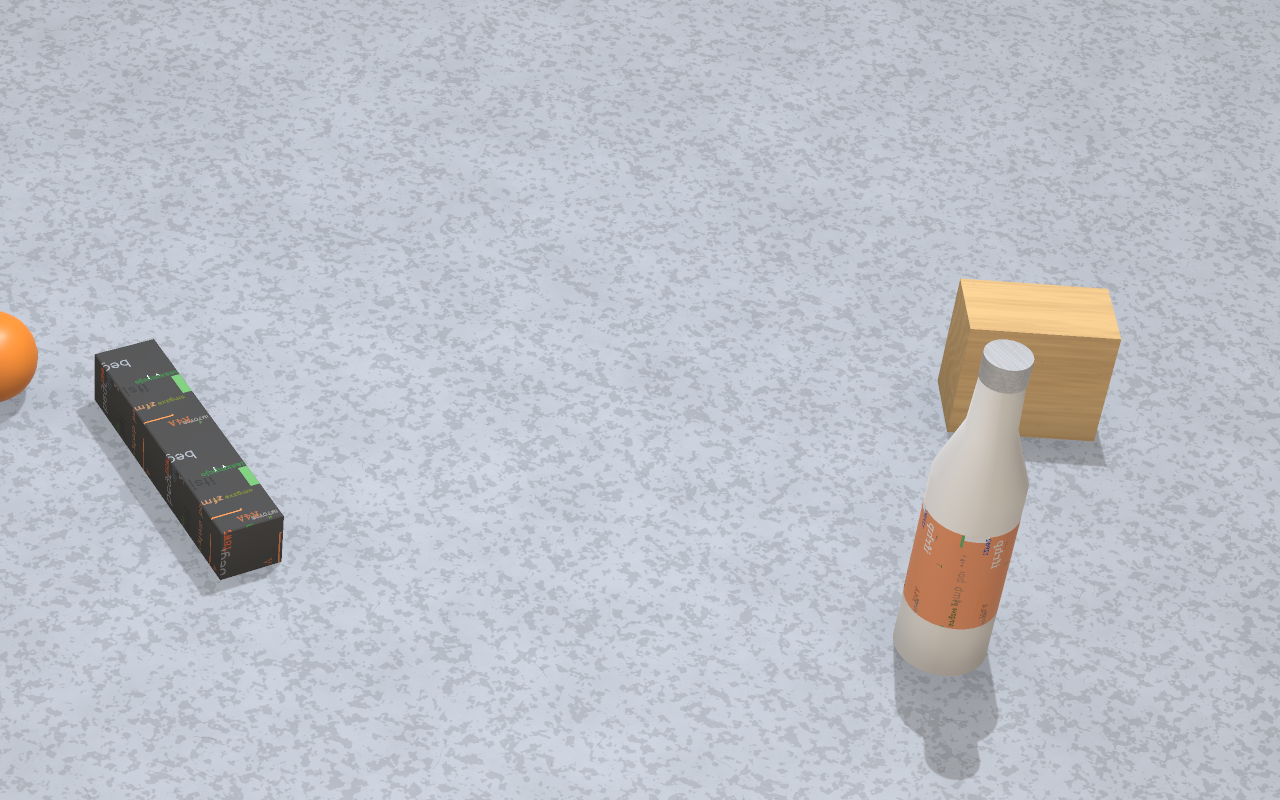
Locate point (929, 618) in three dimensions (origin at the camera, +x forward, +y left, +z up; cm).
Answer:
(184.7, -17.8, -13.5)

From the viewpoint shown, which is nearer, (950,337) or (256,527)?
(256,527)

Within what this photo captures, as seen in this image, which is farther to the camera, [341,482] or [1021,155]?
[1021,155]

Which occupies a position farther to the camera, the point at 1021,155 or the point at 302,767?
the point at 1021,155

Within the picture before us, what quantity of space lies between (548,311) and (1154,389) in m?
0.43

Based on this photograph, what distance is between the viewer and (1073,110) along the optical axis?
2.41 m

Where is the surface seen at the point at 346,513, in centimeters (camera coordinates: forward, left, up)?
(192.7, 18.9, -7.3)

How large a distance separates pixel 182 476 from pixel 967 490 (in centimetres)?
49.0

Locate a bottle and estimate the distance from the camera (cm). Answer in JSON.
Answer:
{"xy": [968, 524], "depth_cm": 179.5}

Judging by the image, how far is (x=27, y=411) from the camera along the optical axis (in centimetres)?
197.0

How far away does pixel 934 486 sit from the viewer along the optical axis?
1801mm

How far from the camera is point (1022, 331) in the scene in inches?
79.29

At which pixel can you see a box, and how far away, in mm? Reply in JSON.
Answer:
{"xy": [188, 459], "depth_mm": 1890}

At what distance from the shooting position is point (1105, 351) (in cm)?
202.6

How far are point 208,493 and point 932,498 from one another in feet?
1.47

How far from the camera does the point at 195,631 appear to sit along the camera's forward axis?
1.83m

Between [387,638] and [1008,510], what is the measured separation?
1.269 feet

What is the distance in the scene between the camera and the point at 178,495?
1.89 meters

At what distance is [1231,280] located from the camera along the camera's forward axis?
88.51 inches
